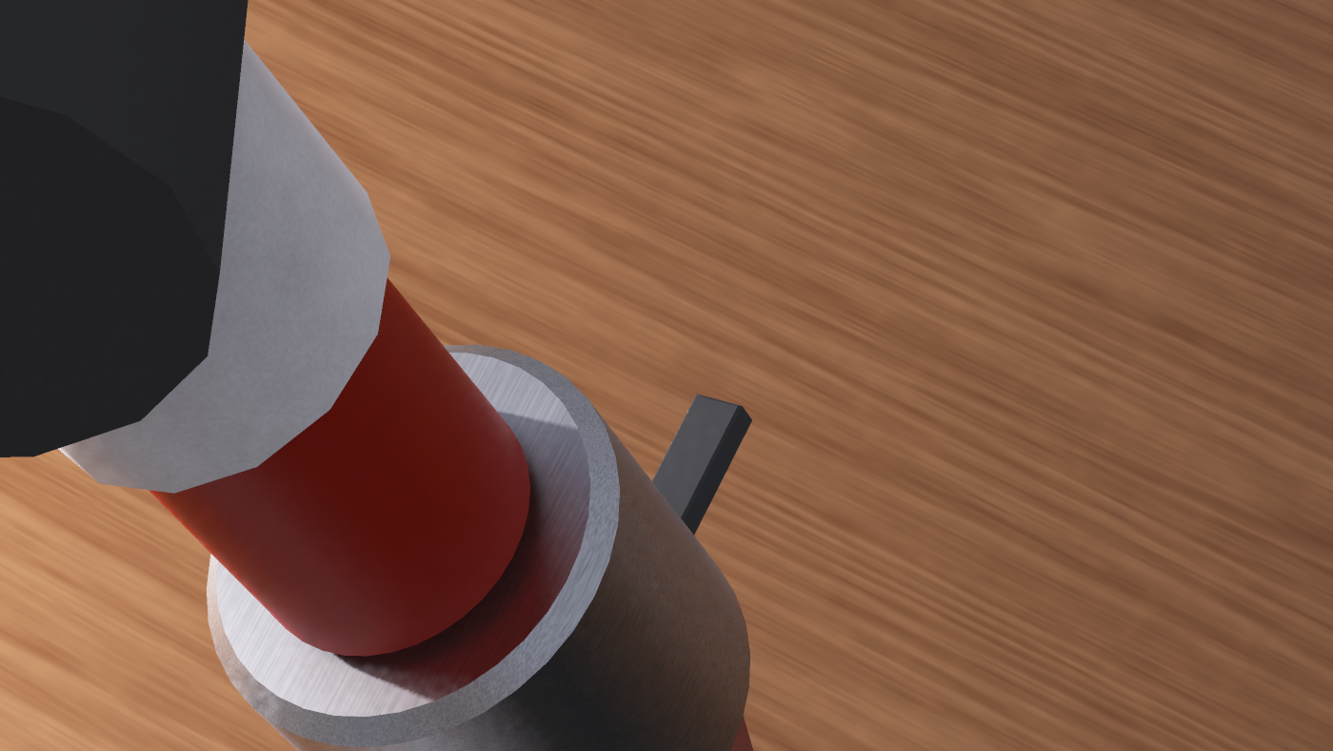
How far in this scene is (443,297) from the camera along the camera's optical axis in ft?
3.346

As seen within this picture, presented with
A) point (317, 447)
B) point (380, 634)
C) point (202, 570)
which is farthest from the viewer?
point (202, 570)

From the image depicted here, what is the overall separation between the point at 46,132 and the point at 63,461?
546 mm

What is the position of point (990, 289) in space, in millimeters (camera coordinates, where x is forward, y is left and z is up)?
(1016, -84, 22)

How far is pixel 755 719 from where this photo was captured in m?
0.936

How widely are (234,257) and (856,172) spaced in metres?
0.542

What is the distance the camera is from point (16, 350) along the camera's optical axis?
0.485m

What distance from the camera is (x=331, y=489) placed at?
0.555 meters

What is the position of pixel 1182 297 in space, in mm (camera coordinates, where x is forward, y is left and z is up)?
(1012, -134, 20)

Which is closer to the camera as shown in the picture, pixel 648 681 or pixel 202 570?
pixel 648 681

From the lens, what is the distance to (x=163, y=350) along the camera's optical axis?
0.485m

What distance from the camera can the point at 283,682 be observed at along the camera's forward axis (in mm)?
598

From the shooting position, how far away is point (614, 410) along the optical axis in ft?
3.265

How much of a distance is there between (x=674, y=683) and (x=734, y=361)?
1.291ft

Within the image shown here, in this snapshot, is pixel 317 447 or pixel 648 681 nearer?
pixel 317 447

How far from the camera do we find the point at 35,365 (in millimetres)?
488

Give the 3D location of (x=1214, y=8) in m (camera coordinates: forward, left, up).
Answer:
(1.074, -0.151, 0.101)

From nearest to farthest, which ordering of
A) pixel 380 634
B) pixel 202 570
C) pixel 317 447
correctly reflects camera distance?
1. pixel 317 447
2. pixel 380 634
3. pixel 202 570

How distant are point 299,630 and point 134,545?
391 mm

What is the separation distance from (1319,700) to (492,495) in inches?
15.77

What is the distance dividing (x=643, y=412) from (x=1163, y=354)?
13.4cm

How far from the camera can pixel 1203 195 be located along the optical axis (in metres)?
1.033
